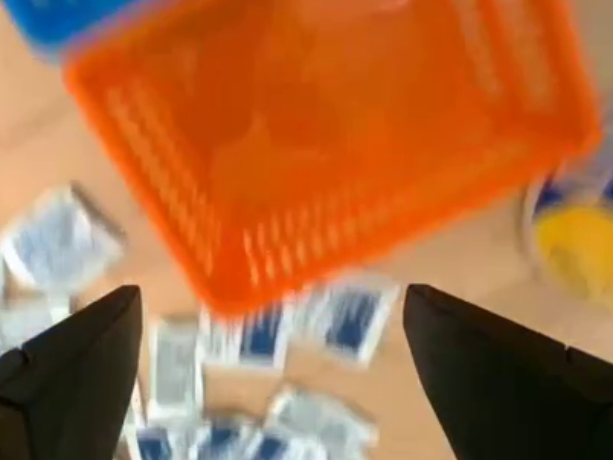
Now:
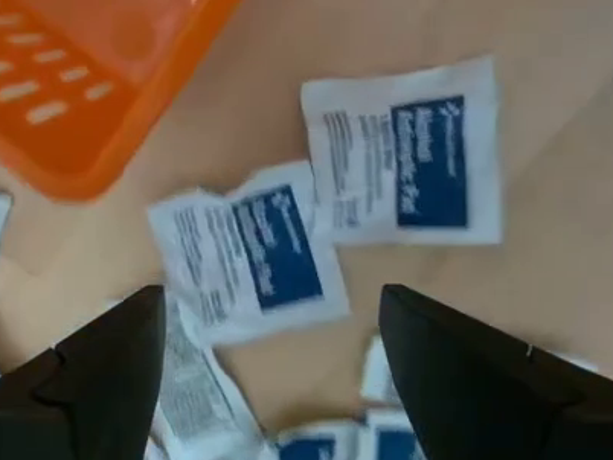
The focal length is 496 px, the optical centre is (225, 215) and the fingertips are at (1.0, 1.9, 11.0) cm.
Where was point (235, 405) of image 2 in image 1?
[198, 395]
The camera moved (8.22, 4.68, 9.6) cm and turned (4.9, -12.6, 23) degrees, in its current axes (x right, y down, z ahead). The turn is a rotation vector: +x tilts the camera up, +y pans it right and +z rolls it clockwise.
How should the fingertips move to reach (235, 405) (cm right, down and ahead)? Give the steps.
In image 1: (198, 395)
Lens distortion: small
Without the rotation = (198, 395) rotated by (-4.9, 12.6, -23) degrees = (393, 423)
Parallax in x = 393 − 235 = 158 px
Pixels from centre = 393 − 225 = 168 px
Depth = (focal length × move right − pixels from centre × move ahead) ÷ parallax = (496 × 8.22 − 168 × 9.6) ÷ 158 = (4077.12 − 1612.8) ÷ 158 = 2464.32 ÷ 158 = 15.6 cm
Right of the camera = (x − centre x) × depth ÷ focal length = (235 − 225) × 15.6 ÷ 496 = 0.3 cm
Down from the camera = (y − centre y) × depth ÷ focal length = (405 − 215) × 15.6 ÷ 496 = 6.0 cm
From the fingertips = (right, down, depth) − fingertips = (0.3, 6.0, 15.6) − (1.0, 1.9, 11.0) = (-0.7, 4.1, 4.6) cm
If I closed now, would that point be between the fingertips? no
